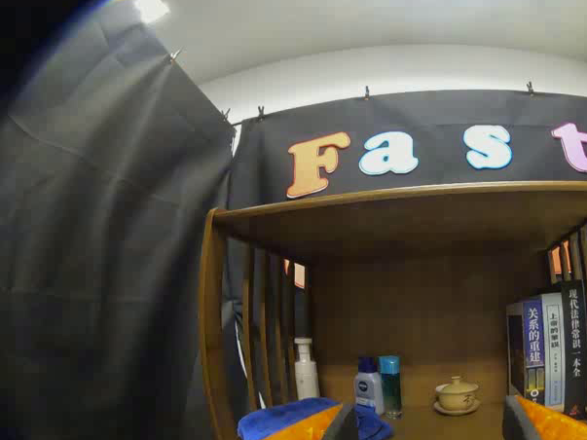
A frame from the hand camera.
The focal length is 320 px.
**Question:** Guess how far the blue cloth at (x=273, y=419) is from the lens.
Options: 0.389m | 0.196m
**Answer:** 0.389m

**Question:** Could you figure out which of the spot at (x=181, y=267) and the wooden cabinet at (x=430, y=226) is farther away?
Options: the spot at (x=181, y=267) | the wooden cabinet at (x=430, y=226)
**Answer:** the spot at (x=181, y=267)

**Question:** Say the depth of the white pump bottle at (x=306, y=370).
Options: 0.326m | 0.995m | 0.570m
**Answer:** 0.570m

**Question:** Would you say the saucer at (x=446, y=412) or the spot at (x=178, y=381) is farther from the camera?
Options: the saucer at (x=446, y=412) | the spot at (x=178, y=381)
**Answer:** the spot at (x=178, y=381)

**Question:** Do you think the spot at (x=354, y=49) or the spot at (x=481, y=277) is closer to the camera?
Options: the spot at (x=354, y=49) | the spot at (x=481, y=277)
**Answer:** the spot at (x=481, y=277)

**Question:** Tell me the distance from the viewpoint to the spot at (x=332, y=141).
Options: 1.457m | 0.734m
**Answer:** 1.457m

**Question:** From the wooden cabinet at (x=430, y=226), how far is the blue cloth at (x=273, y=419)?
Options: 0.217m | 0.800m | 0.417m
**Answer:** 0.417m

